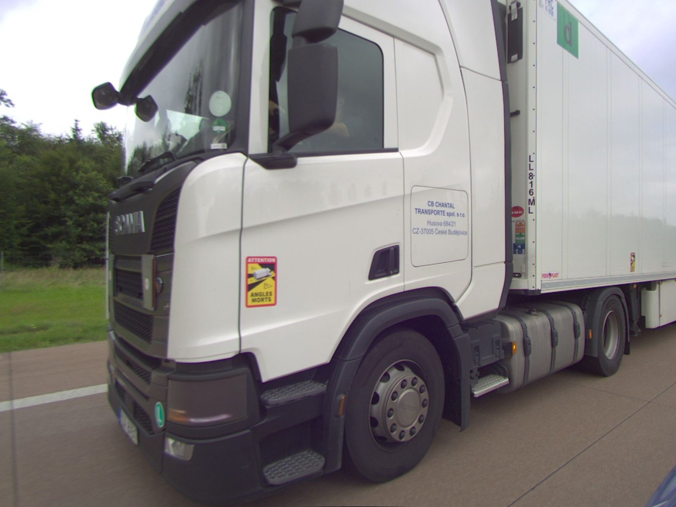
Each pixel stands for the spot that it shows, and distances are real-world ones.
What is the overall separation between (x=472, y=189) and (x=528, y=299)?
1.96m

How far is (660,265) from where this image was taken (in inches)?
237

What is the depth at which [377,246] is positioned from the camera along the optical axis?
2664 millimetres

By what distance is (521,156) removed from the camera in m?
3.65

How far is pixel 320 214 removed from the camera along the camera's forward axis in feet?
8.15

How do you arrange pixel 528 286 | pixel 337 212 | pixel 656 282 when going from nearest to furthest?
pixel 337 212 < pixel 528 286 < pixel 656 282

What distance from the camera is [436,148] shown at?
297 cm

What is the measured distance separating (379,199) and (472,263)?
3.41 ft

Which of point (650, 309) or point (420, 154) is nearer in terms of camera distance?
point (420, 154)

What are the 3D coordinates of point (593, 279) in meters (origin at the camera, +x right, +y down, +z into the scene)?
(2.78, 0.28, 4.42)

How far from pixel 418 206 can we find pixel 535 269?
1788mm

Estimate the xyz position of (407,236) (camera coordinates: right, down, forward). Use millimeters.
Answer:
(476, -107, 2804)

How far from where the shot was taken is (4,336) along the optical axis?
7.19 metres

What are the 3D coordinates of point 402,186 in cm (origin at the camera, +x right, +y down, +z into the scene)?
(43, -42, 275)

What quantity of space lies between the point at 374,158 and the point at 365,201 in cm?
26

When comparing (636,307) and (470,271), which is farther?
(636,307)

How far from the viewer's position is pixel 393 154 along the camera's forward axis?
2635 millimetres

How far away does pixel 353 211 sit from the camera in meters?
2.56

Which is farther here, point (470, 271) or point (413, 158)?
point (470, 271)

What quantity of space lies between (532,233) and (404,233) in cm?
190

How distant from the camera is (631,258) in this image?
17.2ft

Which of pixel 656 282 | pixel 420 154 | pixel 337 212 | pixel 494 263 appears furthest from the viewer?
pixel 656 282

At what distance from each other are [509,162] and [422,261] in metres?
1.38
